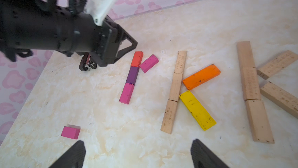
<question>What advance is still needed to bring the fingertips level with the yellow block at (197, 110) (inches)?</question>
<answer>About 6.1 in along the axis.</answer>
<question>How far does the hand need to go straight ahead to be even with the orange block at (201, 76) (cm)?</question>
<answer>21.5 cm in the pointing direction.</answer>
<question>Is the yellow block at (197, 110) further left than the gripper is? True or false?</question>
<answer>False</answer>
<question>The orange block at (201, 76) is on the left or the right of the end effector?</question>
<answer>Right, as far as I can tell.</answer>
